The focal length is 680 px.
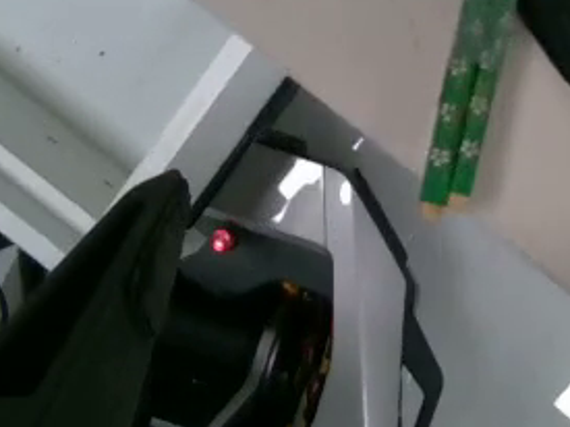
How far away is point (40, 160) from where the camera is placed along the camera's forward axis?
22.22 inches

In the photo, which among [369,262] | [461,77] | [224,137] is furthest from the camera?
[369,262]

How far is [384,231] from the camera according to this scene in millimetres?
762

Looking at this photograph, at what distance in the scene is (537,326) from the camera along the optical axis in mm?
912

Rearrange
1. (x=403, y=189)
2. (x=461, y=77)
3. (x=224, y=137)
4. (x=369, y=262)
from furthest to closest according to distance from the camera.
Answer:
(x=403, y=189) → (x=369, y=262) → (x=224, y=137) → (x=461, y=77)

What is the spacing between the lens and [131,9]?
0.636 m

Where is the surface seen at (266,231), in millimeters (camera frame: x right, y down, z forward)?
(-18, 21, 782)

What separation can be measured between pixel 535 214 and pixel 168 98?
1.640ft

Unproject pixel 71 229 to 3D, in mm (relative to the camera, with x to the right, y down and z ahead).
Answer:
(-153, 12, 528)

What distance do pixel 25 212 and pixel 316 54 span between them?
0.371 m

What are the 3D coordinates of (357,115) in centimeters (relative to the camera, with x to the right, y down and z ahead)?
(2.2, -2.9, 19.7)

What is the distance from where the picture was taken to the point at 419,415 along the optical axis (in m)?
0.812

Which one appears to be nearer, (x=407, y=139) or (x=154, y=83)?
(x=407, y=139)

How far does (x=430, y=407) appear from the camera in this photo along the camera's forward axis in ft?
2.645

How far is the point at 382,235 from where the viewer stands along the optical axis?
0.760 meters

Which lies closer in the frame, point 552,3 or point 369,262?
point 552,3

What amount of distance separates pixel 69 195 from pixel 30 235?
48 mm

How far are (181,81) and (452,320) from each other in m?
0.533

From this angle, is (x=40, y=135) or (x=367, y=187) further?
(x=367, y=187)

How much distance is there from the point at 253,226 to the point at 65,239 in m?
0.296

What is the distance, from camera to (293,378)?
2.858 ft

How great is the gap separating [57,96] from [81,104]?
25 mm

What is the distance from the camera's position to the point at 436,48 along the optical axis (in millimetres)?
189
